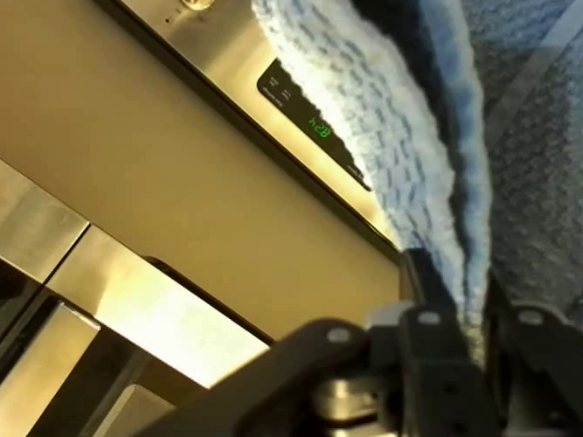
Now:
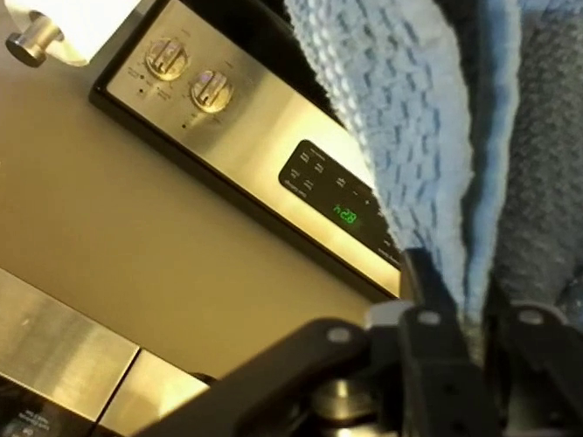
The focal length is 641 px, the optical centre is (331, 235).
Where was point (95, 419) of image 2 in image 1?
[43, 281]
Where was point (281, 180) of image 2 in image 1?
[259, 87]
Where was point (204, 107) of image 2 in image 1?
[188, 3]
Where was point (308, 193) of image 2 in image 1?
[284, 103]
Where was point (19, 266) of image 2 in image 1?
out of view
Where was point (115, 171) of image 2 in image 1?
[97, 59]
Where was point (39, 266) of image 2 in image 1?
[15, 143]
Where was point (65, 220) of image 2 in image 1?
[44, 101]
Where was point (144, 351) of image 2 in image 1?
[94, 227]
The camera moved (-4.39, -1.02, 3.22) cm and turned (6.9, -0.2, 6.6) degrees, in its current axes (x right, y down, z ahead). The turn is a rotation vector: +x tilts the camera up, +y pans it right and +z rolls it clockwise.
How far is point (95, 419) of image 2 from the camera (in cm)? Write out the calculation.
Match in image 1: (43, 281)
Lens distortion: small
With the camera's turn undone = (43, 281) rotated by (-6.9, 0.2, -6.6) degrees = (52, 393)
Parallax in x = 52 - 95 = -43 px
Pixels from centre = 52 - 331 = -279 px
Depth = (focal length · move right - pixels from centre · move ahead) / parallax = (641 · (-4.39) - (-279) · 3.22) / (-43) = (-2813.99 - (-898.38)) / (-43) = -1915.61 / (-43) = 44.5 cm
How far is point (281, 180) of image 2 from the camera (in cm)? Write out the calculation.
Match in image 1: (259, 87)
Lens distortion: small
With the camera's turn undone = (259, 87) rotated by (-6.9, 0.2, -6.6) degrees = (251, 175)
Parallax in x = 251 - 281 = -30 px
Pixels from centre = 251 - 331 = -80 px
Depth = (focal length · move right - pixels from centre · move ahead) / parallax = (641 · (-4.39) - (-80) · 3.22) / (-30) = (-2813.99 - (-257.6)) / (-30) = -2556.39 / (-30) = 85.2 cm
